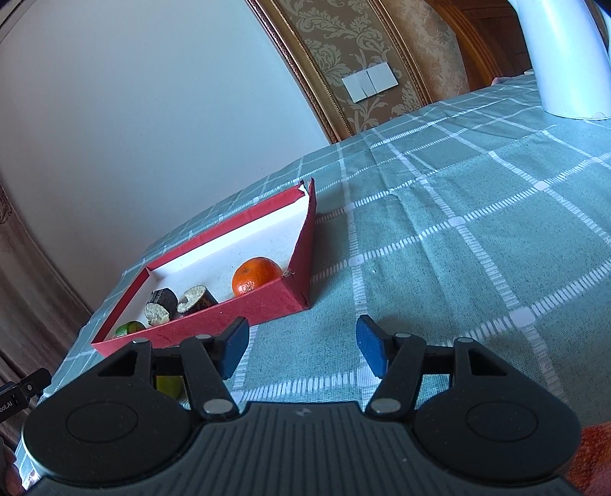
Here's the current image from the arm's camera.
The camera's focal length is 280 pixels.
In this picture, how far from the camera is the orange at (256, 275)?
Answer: 22.8 cm
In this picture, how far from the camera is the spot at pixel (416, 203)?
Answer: 25.2 cm
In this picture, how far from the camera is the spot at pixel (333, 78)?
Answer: 76.0 cm
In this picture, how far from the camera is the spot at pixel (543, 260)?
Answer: 13.0 cm
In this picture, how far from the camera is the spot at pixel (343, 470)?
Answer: 3.9 cm
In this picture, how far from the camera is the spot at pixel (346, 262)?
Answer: 23.5 cm
